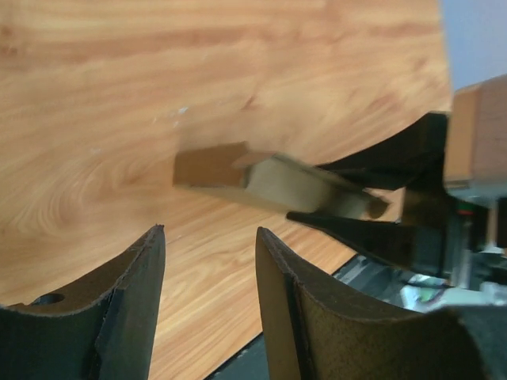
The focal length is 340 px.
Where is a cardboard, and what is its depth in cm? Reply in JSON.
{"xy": [266, 181], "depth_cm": 20.6}
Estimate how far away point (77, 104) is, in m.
0.224
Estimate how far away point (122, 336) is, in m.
0.076
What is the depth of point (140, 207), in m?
0.249
